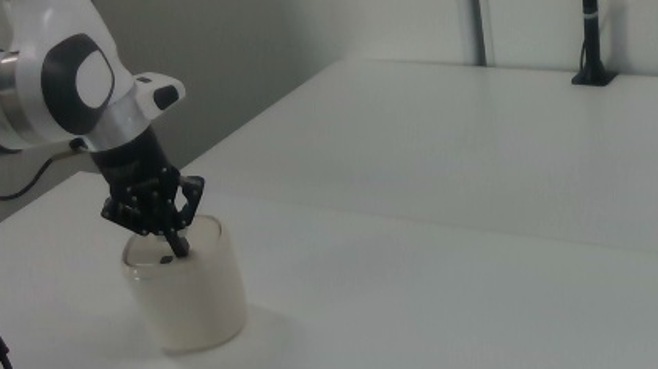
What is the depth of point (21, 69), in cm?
91.1
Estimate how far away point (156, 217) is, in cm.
115.3
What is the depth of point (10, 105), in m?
0.913
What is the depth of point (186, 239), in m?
1.186
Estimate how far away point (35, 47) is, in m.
0.922
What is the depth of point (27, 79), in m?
0.907
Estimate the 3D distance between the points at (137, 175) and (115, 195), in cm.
6.3
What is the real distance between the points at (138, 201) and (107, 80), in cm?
19.0
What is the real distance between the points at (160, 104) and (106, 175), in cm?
10.3
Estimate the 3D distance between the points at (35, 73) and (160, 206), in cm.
25.9
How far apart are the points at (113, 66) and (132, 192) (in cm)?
16.4
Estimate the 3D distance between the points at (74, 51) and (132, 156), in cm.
15.9
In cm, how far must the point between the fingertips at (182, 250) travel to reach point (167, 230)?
4.0
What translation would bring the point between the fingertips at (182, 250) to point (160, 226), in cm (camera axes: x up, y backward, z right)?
2.8, 4.1, -1.5
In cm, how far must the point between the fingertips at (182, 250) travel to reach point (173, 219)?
6.0
